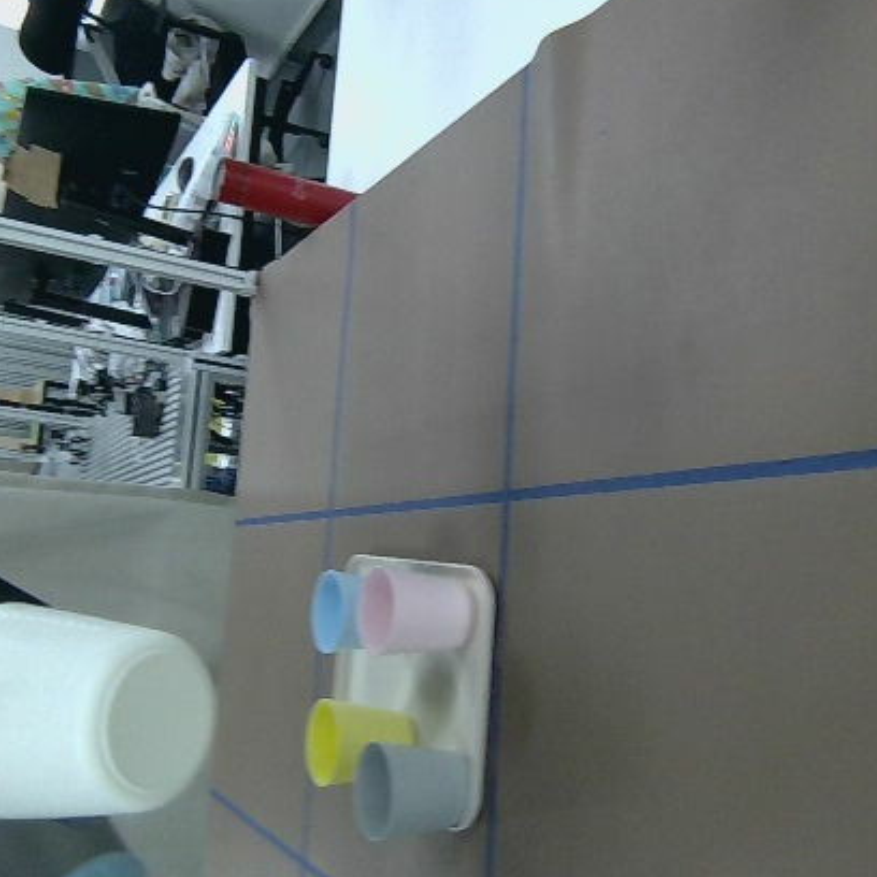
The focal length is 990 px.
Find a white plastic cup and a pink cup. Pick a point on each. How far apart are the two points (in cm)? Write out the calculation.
White plastic cup: pixel (48, 712), depth ≈ 35.7 cm
Pink cup: pixel (411, 613), depth ≈ 81.9 cm
Gap in the image plane ≈ 12.7 cm
Depth gap = 81.9 - 35.7 = 46.2 cm
Straight-line distance = √(gap in the image plane² + depth gap²) = √(12.7² + 46.2²) = 47.9 cm
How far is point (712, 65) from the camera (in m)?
0.684
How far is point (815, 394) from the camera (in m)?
0.564
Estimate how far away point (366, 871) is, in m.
0.981
